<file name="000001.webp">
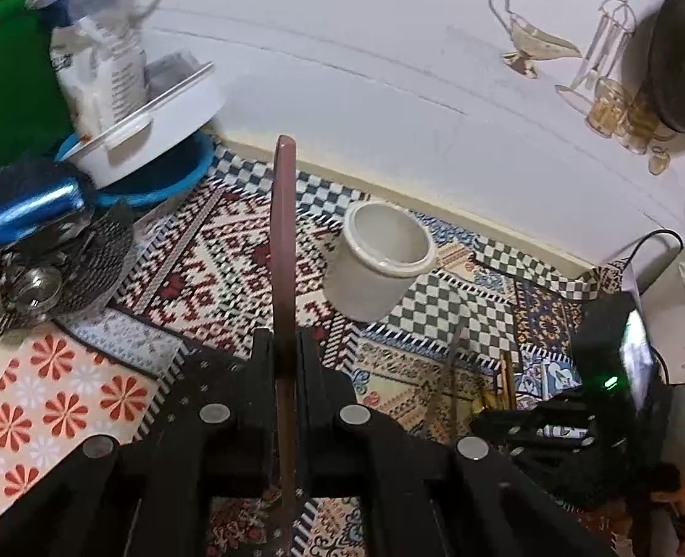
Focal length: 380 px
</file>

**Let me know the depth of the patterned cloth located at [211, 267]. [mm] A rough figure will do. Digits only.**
373

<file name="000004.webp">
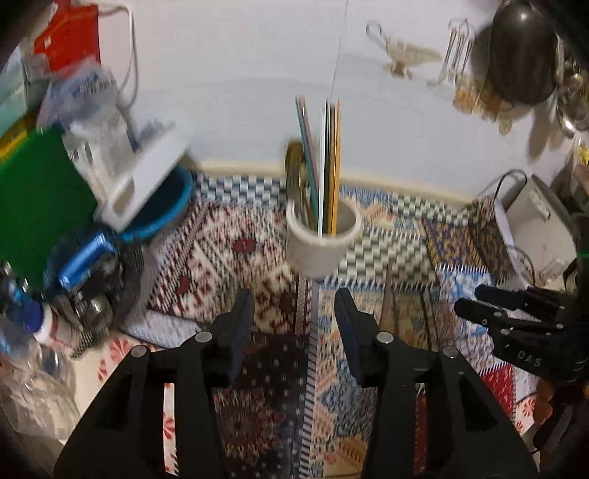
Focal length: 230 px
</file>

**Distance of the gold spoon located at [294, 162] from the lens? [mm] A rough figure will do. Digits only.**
262

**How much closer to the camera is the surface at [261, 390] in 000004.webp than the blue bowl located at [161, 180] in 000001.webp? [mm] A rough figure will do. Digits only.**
147

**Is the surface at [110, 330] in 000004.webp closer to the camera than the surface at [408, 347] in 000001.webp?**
yep

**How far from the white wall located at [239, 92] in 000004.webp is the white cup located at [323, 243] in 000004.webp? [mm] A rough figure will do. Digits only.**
267

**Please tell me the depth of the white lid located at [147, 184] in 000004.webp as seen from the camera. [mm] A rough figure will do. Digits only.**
220

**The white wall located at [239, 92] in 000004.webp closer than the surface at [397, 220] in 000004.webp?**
yep

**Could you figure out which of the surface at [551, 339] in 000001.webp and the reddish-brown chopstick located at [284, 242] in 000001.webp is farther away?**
surface at [551, 339] in 000001.webp

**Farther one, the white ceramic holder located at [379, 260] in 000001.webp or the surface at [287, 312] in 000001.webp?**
white ceramic holder located at [379, 260] in 000001.webp

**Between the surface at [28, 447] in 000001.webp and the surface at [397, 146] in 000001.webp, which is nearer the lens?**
surface at [28, 447] in 000001.webp

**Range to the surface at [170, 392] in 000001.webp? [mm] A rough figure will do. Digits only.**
280

